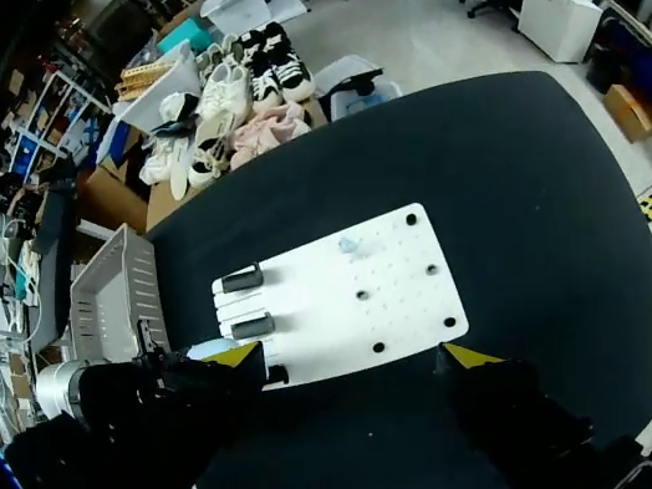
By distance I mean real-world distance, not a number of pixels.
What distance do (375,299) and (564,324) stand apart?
24.4 cm

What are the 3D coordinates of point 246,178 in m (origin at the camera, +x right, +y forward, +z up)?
(-0.124, 0.388, 0.102)

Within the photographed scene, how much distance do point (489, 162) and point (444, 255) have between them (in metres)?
0.145

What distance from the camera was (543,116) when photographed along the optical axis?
270 mm

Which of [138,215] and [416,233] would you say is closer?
[416,233]

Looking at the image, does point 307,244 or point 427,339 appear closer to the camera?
point 427,339

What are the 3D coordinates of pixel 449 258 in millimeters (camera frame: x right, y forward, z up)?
(139, 273, -15)

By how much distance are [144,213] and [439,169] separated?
1.557m

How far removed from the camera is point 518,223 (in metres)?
0.255

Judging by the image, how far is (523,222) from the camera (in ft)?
0.831

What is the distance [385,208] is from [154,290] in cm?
40.1

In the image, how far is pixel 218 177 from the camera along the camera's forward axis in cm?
73.3

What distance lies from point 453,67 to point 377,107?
1401 millimetres

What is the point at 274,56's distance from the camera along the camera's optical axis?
0.703 meters

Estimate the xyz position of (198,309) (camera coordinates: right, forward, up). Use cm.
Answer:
(-19.6, 35.8, -9.7)

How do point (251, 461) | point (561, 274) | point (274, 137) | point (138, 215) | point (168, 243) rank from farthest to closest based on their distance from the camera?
1. point (138, 215)
2. point (274, 137)
3. point (168, 243)
4. point (251, 461)
5. point (561, 274)

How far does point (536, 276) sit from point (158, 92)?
48.98 inches

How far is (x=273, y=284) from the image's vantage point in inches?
12.62

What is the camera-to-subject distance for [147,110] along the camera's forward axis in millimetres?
802

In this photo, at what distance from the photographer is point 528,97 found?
284mm

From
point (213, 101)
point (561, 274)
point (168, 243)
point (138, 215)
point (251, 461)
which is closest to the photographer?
point (561, 274)

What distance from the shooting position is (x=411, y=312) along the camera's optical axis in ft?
0.867
